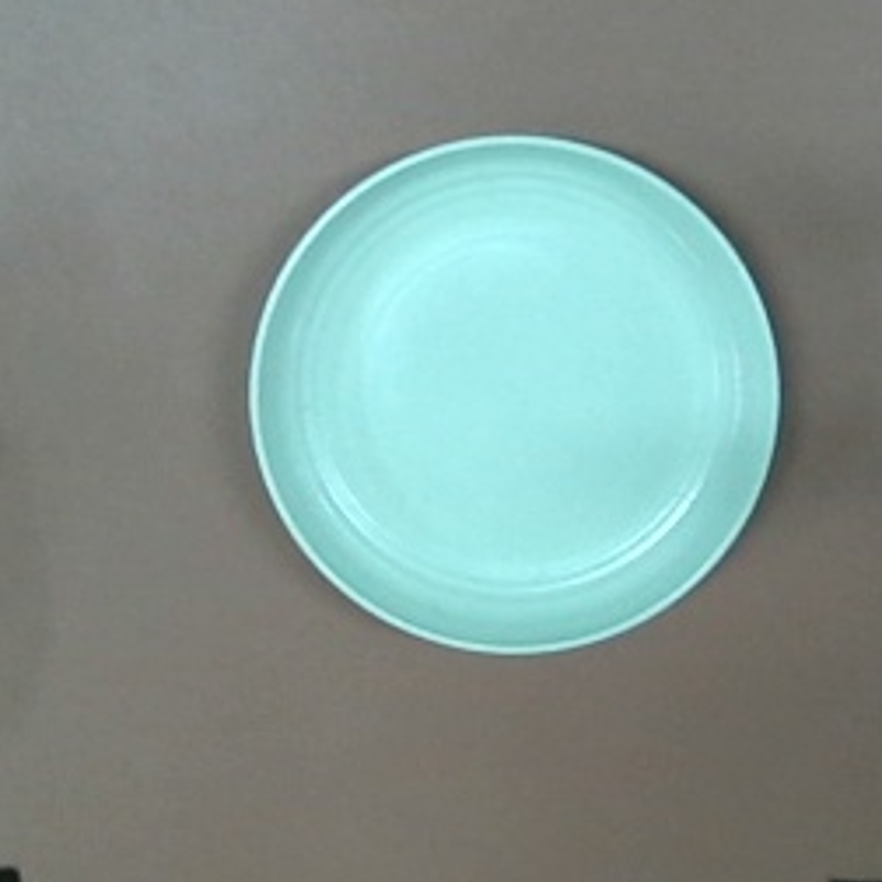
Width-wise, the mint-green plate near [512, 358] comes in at 20 cm.
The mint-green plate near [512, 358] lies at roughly 53 cm from the camera.
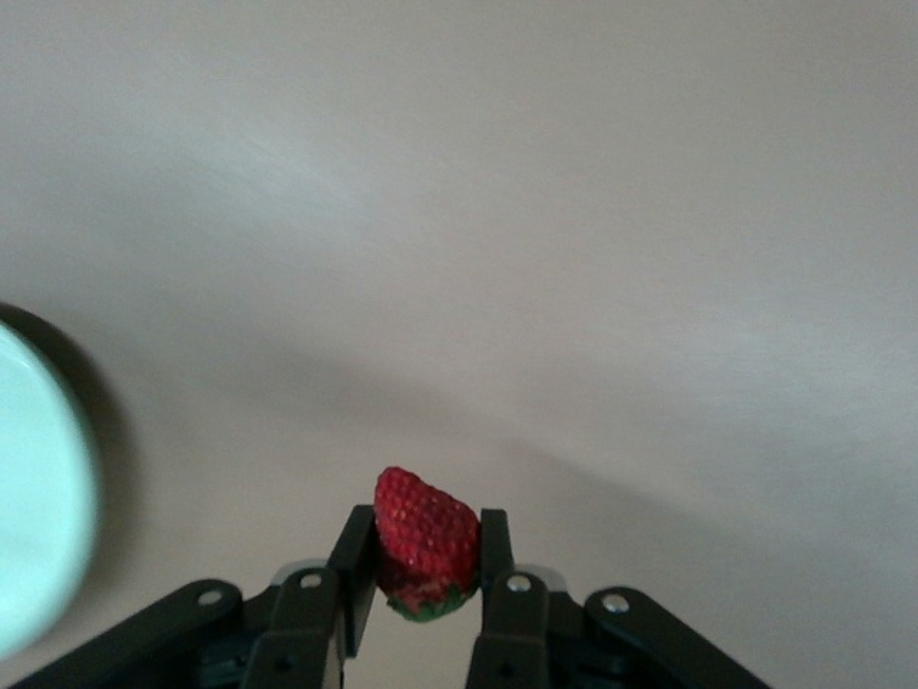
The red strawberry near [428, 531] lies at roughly 14 cm from the camera.
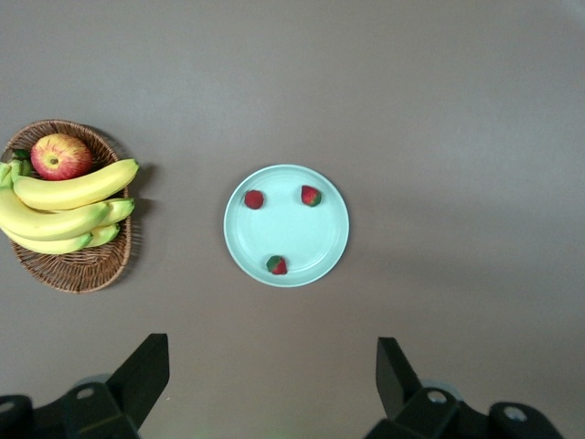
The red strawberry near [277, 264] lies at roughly 58 cm from the camera.
